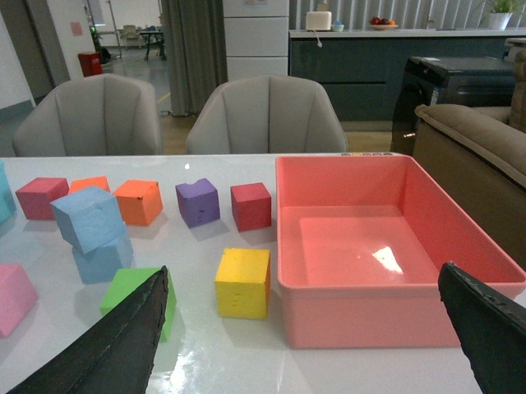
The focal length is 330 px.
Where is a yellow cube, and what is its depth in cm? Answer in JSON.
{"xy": [244, 281], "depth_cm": 37.7}
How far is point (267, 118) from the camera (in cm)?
104.4
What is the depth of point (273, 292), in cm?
44.5
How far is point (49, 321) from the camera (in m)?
0.411
